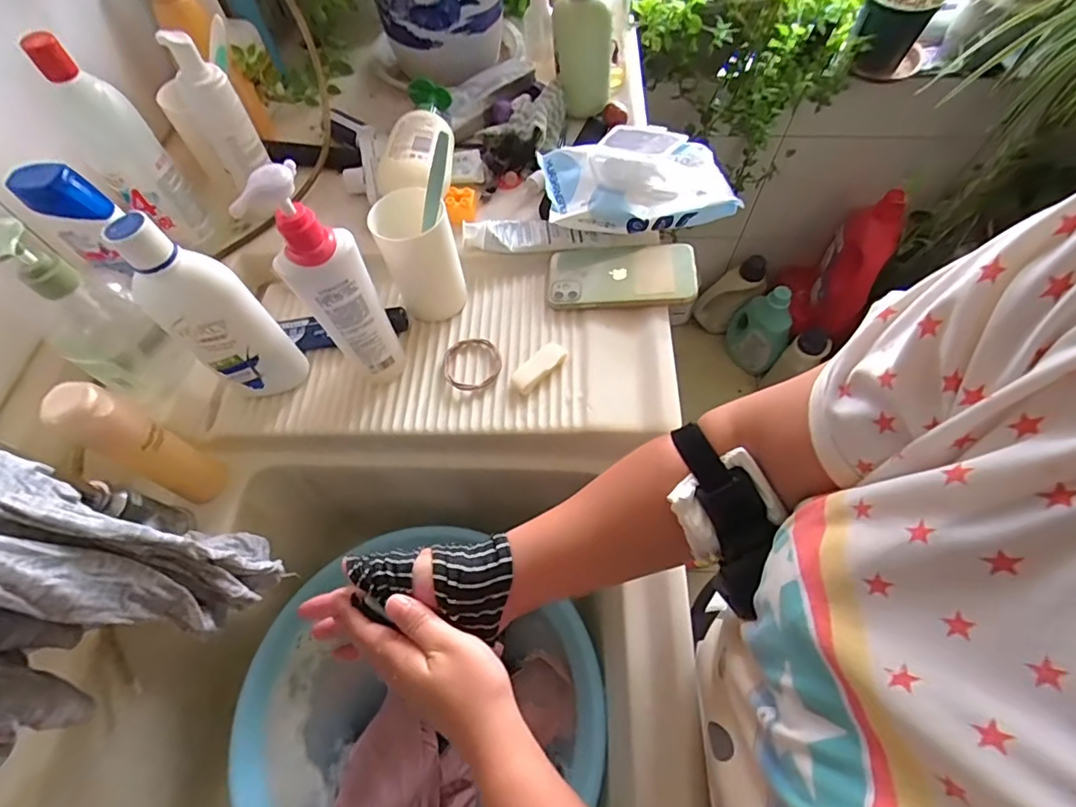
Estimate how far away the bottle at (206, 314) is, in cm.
43.1
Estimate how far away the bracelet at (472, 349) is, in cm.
50.5
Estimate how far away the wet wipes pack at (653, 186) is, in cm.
56.0
